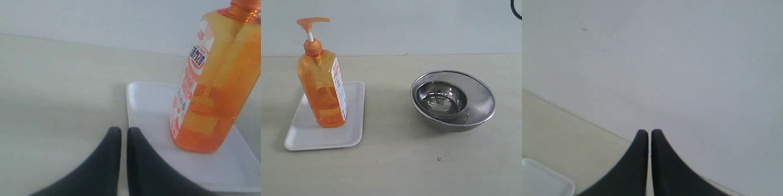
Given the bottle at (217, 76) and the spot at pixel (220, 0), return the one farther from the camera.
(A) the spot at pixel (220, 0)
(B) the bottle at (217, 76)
(A) the spot at pixel (220, 0)

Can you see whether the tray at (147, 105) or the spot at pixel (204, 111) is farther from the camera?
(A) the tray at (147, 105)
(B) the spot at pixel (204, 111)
(A) the tray at (147, 105)

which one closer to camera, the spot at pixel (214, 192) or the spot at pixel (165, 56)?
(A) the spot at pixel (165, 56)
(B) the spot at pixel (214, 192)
(B) the spot at pixel (214, 192)

